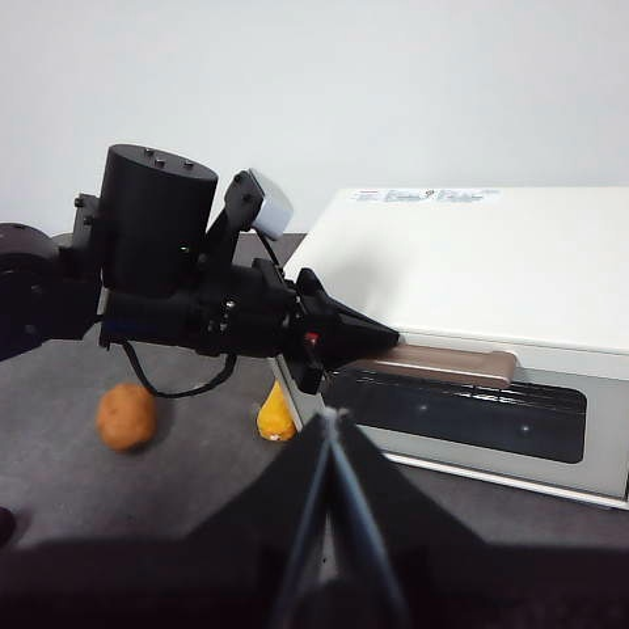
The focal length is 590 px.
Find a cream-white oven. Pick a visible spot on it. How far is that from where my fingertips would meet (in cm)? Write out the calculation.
Where the fingertips would meet: pixel (334, 426), depth ≈ 13.4 cm
Cream-white oven: pixel (568, 359), depth ≈ 40.0 cm
Forward = object depth - fingertip depth = 40.0 - 13.4 = 26.6 cm
Right of the fingertips ≈ 15.7 cm
Down from the fingertips ≈ 0.6 cm
Total distance = sqrt(forward^2 + right^2 + down^2) = sqrt(26.6^2 + 15.7^2 + 0.6^2) = 30.9 cm
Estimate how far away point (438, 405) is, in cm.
49.1
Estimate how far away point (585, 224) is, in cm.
49.0
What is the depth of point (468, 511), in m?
0.536
